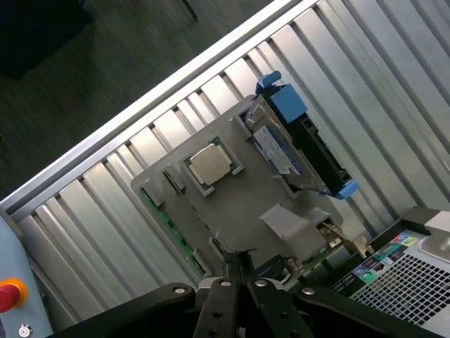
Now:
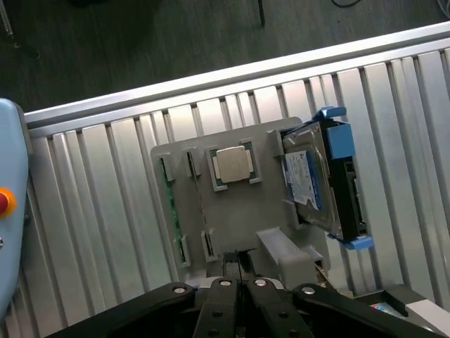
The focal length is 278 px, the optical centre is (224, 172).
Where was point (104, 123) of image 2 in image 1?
[77, 178]
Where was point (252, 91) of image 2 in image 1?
[199, 89]
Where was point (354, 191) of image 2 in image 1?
[321, 143]
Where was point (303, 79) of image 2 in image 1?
[242, 57]
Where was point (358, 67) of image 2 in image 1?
[288, 23]
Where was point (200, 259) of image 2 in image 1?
[219, 265]
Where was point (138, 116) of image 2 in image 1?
[105, 158]
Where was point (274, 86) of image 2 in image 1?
[218, 75]
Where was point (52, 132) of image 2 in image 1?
[33, 208]
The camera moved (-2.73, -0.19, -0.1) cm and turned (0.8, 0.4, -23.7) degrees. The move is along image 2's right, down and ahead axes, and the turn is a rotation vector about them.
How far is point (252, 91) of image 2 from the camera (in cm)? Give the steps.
Match in image 1: (199, 89)
Lens distortion: small
Without the rotation = (199, 89) rotated by (-0.8, -0.4, 23.7) degrees = (232, 90)
Disparity in x = 232 - 252 = -20 px
Pixels from centre = 232 - 224 = 8 px
Depth = (focal length · move right - pixels from centre · move ahead) / disparity = (278 · (-2.73) - 8 · (-0.1)) / (-20) = (-758.94 - (-0.8)) / (-20) = -758.14 / (-20) = 37.9 cm
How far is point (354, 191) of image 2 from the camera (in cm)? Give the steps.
Match in image 1: (321, 143)
Lens distortion: small
Without the rotation = (321, 143) rotated by (-0.8, -0.4, 23.7) degrees = (322, 188)
Disparity in x = 322 - 354 = -32 px
Pixels from centre = 322 - 224 = 98 px
Depth = (focal length · move right - pixels from centre · move ahead) / disparity = (278 · (-2.73) - 98 · (-0.1)) / (-32) = (-758.94 - (-9.8)) / (-32) = -749.14 / (-32) = 23.4 cm
